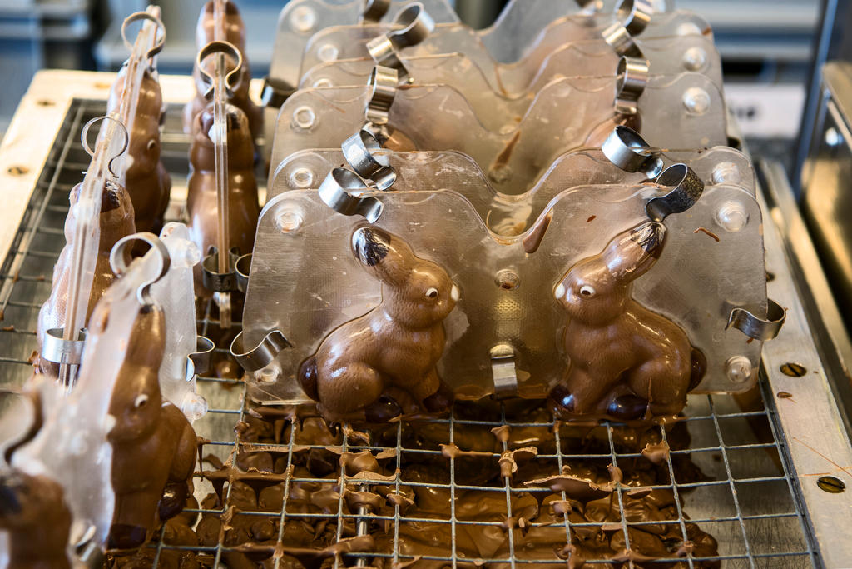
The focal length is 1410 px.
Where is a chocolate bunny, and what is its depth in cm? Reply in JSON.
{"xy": [146, 438], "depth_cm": 57.5}
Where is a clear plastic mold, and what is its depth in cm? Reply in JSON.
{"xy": [503, 277], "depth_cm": 65.6}
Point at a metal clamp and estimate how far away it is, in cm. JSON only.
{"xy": [126, 254], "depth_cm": 59.5}
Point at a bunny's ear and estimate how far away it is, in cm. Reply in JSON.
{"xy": [635, 251], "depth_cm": 62.3}
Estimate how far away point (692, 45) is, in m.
0.804
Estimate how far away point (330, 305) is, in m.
0.658
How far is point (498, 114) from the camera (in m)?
0.794
